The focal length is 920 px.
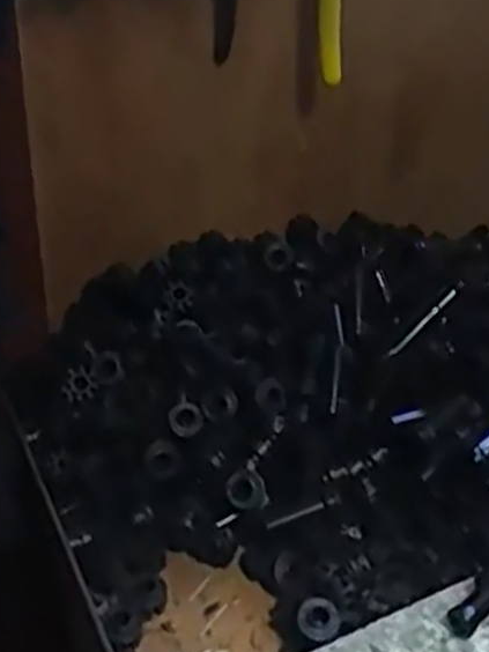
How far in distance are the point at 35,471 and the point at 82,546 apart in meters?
0.051

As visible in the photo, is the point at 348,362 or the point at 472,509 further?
the point at 348,362

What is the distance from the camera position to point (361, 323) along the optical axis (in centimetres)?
52.4

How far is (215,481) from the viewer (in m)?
0.476

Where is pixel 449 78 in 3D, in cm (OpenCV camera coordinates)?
(13.9, -16.8, 60.7)

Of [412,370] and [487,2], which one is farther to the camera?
[487,2]

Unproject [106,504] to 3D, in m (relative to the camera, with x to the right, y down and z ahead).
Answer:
(-0.068, 0.088, 0.473)

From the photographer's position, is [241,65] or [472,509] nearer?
[472,509]

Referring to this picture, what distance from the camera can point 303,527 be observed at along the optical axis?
17.84 inches

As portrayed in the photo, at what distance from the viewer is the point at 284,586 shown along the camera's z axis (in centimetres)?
44.3

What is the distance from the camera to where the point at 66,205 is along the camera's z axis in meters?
0.530

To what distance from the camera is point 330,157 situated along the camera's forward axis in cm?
59.1

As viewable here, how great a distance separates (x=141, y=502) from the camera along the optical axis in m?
0.472

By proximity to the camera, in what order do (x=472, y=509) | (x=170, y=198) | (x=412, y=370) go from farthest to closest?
(x=170, y=198), (x=412, y=370), (x=472, y=509)

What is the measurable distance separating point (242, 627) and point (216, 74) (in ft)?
0.946

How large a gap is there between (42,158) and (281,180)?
0.154 meters

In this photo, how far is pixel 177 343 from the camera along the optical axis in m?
0.519

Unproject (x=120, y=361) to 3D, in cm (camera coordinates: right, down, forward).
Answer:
(-6.9, 1.9, 52.4)

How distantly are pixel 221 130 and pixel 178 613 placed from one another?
0.266 metres

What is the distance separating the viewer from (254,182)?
0.572 metres

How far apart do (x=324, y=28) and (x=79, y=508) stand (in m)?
0.286

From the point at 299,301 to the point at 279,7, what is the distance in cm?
17.1

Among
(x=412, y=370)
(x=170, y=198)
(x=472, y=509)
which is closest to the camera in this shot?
(x=472, y=509)
